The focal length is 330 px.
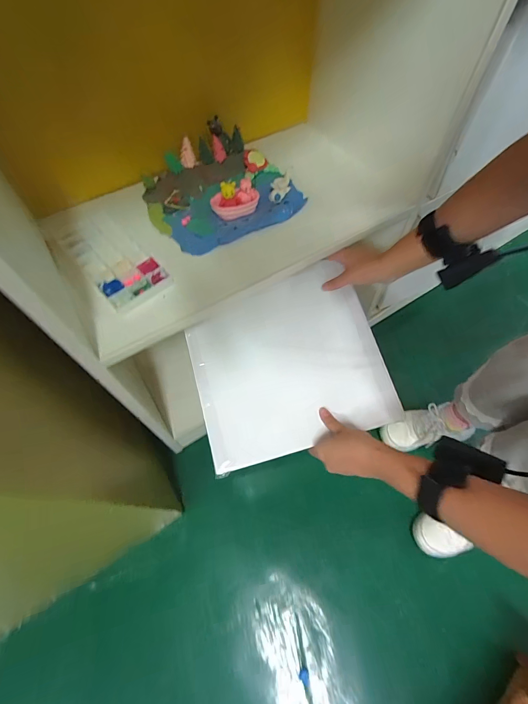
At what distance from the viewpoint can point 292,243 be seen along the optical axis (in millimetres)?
522

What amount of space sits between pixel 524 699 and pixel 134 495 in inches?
33.96

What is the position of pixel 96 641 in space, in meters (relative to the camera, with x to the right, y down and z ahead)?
(-0.348, 0.602, 0.679)

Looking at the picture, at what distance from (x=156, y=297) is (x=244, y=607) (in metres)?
0.683

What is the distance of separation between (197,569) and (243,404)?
0.495 metres

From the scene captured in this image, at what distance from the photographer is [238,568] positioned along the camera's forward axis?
752 mm

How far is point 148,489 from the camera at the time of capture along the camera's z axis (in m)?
0.702

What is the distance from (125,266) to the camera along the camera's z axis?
1.582 ft

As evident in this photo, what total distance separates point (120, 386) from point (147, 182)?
13.84 inches

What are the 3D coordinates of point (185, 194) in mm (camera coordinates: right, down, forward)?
(-137, -273, 564)

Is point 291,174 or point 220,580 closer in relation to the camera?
point 291,174

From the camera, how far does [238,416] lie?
0.503 m

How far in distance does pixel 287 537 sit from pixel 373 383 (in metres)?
0.518

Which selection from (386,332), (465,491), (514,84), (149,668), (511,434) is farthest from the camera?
(386,332)

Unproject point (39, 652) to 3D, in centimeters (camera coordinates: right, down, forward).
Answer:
(-44.8, 59.8, 65.0)

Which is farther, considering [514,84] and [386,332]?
[386,332]

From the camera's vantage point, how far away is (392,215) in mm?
555

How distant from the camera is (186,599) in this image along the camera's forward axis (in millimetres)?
730

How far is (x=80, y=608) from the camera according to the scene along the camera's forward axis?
70.7cm

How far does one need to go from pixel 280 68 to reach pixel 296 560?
3.572ft

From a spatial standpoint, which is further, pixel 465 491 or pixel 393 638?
pixel 393 638

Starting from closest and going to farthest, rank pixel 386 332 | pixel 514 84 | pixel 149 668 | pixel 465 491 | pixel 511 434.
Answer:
pixel 465 491 < pixel 511 434 < pixel 514 84 < pixel 149 668 < pixel 386 332

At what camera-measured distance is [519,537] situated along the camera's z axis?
27.4 centimetres
